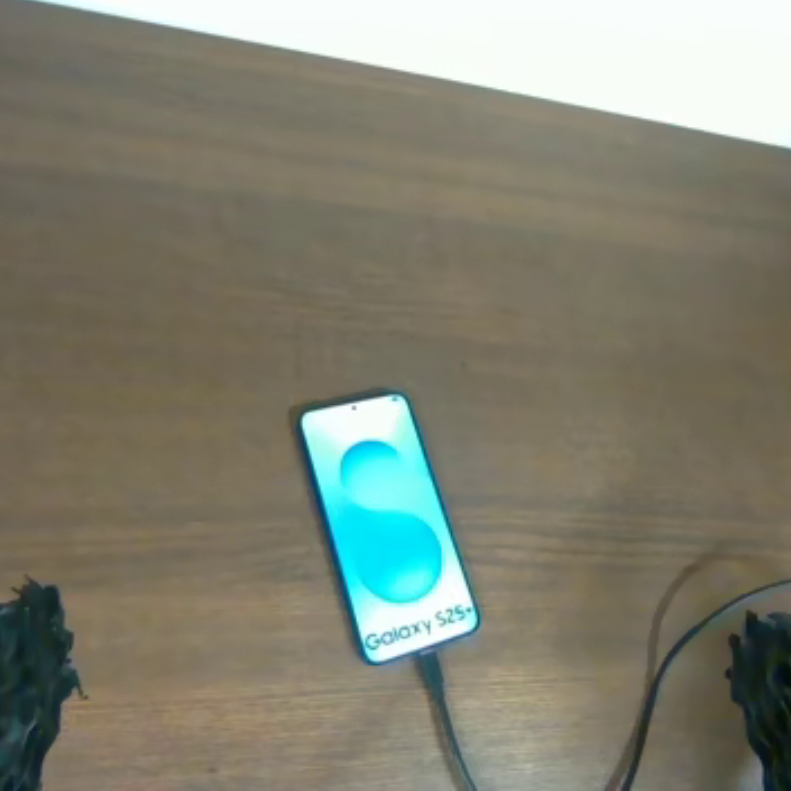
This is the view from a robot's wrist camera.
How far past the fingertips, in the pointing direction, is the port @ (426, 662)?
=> 24.2 cm
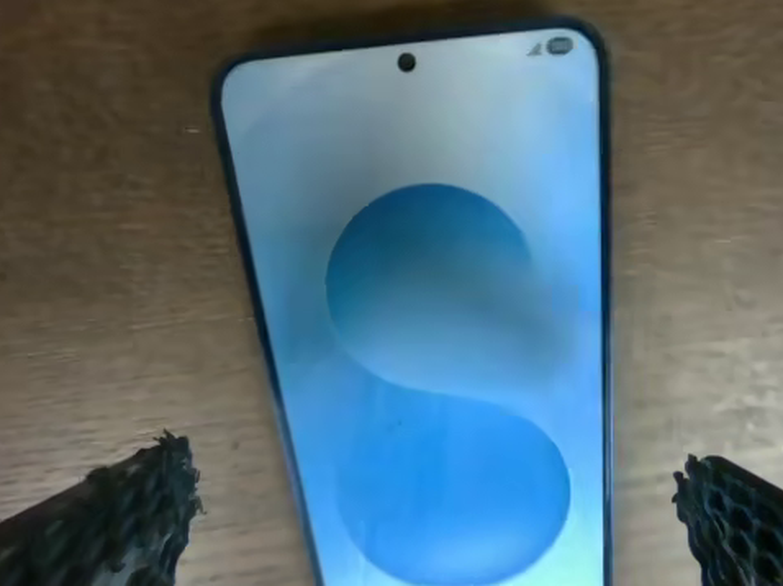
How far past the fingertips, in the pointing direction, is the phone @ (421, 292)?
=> 3.3 cm
